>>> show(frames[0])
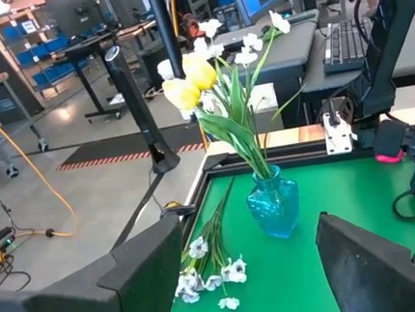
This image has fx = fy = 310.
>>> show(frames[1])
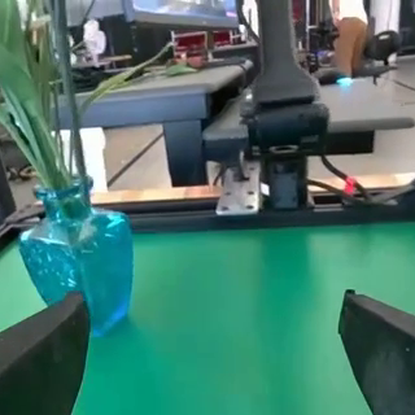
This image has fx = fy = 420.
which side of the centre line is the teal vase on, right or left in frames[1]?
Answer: left
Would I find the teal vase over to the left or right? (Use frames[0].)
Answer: right
